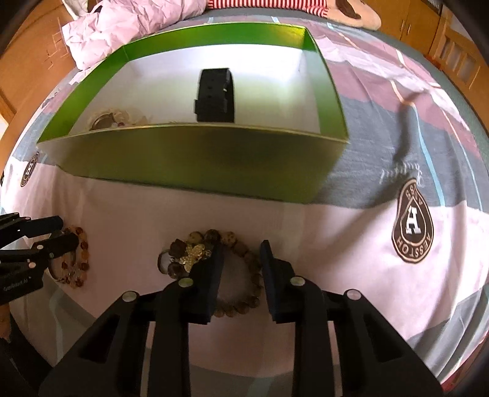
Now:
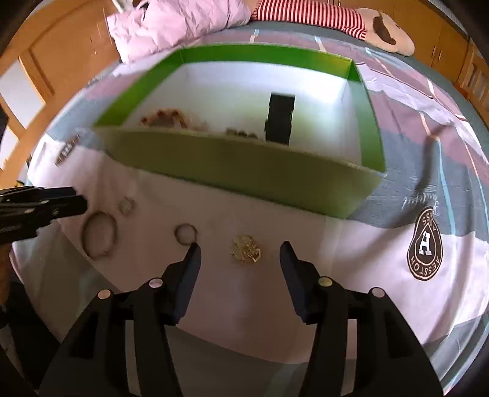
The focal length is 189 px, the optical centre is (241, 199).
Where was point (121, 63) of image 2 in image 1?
[78, 71]
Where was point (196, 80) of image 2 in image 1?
[141, 75]
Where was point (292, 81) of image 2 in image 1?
[243, 61]
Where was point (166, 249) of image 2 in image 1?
[116, 259]
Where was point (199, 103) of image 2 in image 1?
[144, 98]
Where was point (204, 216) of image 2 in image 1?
[148, 219]
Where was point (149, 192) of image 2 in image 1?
[97, 200]
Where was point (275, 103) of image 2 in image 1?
[206, 79]
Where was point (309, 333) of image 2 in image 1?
[281, 340]
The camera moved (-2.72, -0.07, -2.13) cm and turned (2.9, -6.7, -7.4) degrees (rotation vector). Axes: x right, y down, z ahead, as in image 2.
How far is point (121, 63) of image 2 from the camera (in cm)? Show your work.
In image 1: (78, 71)
Lens distortion: too large to triangulate
Depth ≈ 47.9 cm
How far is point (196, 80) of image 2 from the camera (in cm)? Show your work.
In image 1: (141, 75)
Lens distortion: too large to triangulate
Depth ≈ 27.9 cm
